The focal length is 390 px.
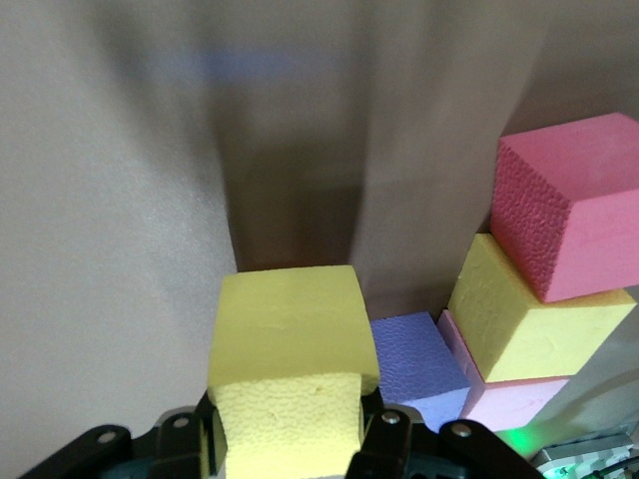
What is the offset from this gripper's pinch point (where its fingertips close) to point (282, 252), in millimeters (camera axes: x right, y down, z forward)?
(-9, -54, 34)

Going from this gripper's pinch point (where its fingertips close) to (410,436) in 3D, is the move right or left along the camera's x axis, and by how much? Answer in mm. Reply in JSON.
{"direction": "right", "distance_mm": 36}

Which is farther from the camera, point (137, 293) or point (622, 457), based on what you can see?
point (622, 457)

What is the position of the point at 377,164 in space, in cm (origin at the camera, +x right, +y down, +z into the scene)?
(2.6, -3.6, 18.1)

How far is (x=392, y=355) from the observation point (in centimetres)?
23.3

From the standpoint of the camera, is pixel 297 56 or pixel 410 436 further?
pixel 297 56

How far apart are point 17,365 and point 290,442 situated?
16.8cm

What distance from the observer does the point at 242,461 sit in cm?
13.4

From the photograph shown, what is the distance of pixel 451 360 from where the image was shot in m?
0.231

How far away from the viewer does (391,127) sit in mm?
171

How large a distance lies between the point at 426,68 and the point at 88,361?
0.755ft

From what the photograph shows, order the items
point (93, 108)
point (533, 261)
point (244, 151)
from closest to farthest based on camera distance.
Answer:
point (93, 108)
point (244, 151)
point (533, 261)

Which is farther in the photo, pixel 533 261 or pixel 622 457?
pixel 622 457

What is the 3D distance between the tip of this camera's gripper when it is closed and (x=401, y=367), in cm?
8.7

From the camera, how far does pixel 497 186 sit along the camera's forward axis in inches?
8.02

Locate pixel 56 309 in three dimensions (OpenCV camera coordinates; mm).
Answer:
(-129, 34, 187)

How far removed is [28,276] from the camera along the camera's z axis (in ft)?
0.566

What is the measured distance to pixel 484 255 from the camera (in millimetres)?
221

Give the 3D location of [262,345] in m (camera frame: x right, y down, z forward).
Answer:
(-0.020, 0.035, 0.130)

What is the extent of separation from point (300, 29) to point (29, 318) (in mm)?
183

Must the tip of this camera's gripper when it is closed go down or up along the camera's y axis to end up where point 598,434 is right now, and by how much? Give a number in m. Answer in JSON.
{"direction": "down", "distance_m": 0.220}

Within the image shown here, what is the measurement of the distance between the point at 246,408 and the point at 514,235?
155 mm

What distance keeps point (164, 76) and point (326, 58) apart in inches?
2.37

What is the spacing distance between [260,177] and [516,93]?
0.123 meters

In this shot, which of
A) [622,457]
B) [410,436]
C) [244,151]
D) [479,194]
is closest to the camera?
[410,436]

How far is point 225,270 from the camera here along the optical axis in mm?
197

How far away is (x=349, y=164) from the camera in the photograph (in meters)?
0.177
